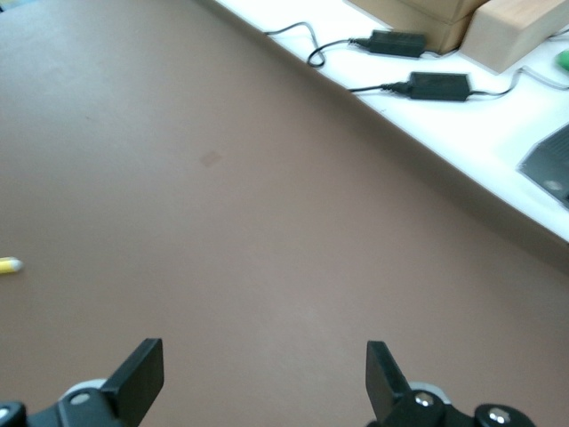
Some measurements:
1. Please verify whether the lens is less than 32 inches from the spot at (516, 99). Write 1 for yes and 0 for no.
1
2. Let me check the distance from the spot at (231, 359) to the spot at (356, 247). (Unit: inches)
Approx. 8.2 inches
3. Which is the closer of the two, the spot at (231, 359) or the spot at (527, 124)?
The spot at (231, 359)
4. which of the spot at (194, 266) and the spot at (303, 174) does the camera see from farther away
The spot at (303, 174)
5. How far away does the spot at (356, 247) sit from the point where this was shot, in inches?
Approx. 18.1 inches
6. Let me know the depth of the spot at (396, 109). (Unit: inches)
Approx. 23.6 inches
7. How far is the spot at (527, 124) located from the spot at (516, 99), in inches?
Approx. 2.5 inches
